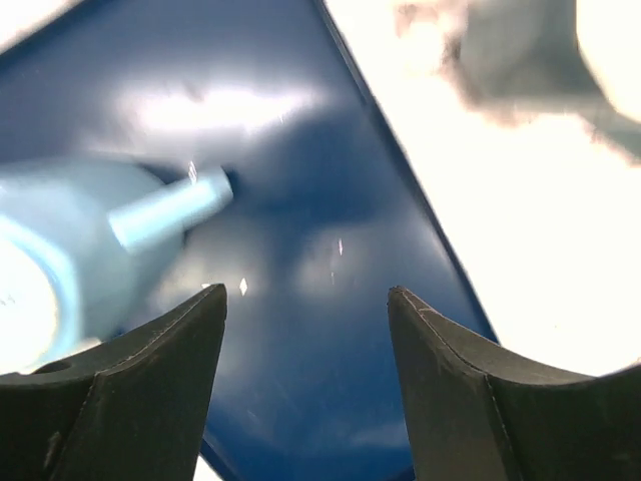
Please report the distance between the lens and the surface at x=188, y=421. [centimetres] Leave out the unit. 10.7
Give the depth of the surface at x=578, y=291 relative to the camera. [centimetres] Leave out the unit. 27.8
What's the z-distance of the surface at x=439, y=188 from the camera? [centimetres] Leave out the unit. 24.6
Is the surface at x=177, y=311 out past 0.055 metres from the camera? yes
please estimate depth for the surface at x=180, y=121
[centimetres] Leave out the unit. 21.9
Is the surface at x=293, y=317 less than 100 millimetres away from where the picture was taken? no
